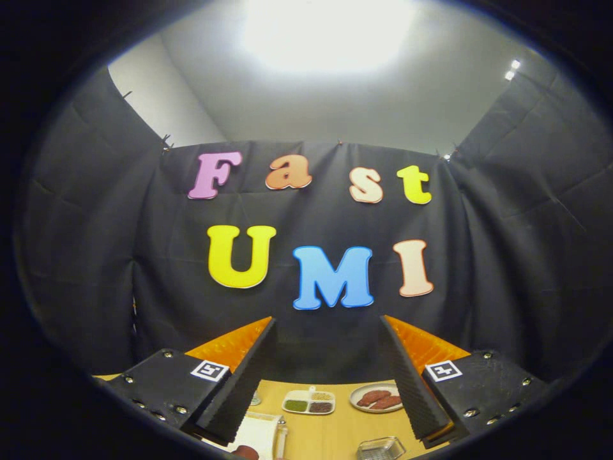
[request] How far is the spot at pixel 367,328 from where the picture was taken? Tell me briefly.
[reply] 28.4 inches, roughly.
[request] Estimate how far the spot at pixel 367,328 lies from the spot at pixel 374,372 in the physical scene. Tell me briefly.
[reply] That's roughly 9.6 inches.
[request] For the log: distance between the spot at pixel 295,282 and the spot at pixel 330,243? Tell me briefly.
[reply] Roughly 9.3 inches.
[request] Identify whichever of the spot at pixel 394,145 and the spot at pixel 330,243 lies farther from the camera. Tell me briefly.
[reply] The spot at pixel 394,145, it's more distant.
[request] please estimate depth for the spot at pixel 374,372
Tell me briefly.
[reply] About 24.8 inches from the camera.
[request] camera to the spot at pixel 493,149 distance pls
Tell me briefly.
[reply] It's 24.5 inches away.
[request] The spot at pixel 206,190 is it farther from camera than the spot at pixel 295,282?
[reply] yes
